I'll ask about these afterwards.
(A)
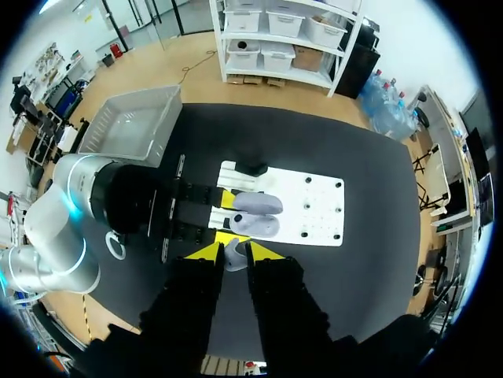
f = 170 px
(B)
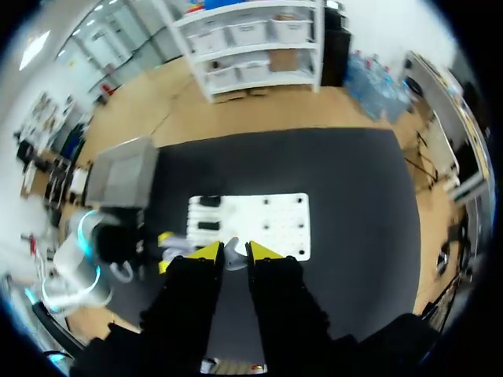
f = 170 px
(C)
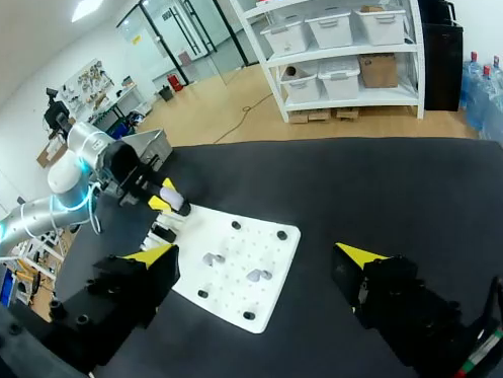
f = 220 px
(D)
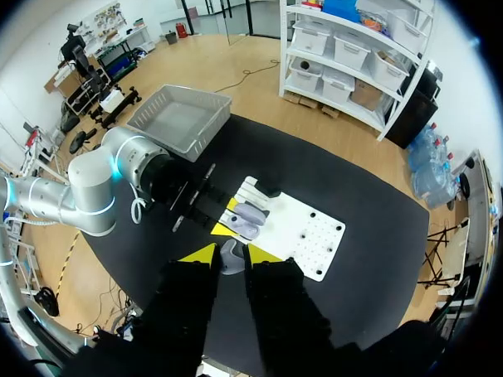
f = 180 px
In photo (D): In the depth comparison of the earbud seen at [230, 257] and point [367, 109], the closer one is the earbud seen at [230, 257].
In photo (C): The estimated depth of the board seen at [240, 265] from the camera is 29.6 centimeters.
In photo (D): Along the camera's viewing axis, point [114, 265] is 37.7 centimeters out.
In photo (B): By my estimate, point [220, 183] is 43.9 centimeters from the camera.
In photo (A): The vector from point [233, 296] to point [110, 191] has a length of 30.7 centimeters.
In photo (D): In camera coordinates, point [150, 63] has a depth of 233.9 centimeters.
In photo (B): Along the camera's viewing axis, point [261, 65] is 122.1 centimeters out.
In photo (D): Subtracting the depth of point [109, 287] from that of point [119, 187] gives -52.7 centimeters.
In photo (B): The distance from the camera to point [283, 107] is 144.5 centimeters.
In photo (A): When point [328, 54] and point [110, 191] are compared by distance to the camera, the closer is point [110, 191].
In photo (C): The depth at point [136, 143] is 72.3 centimeters.
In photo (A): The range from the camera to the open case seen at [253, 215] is 16.1 centimeters.
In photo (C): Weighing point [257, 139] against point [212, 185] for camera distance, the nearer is point [212, 185].
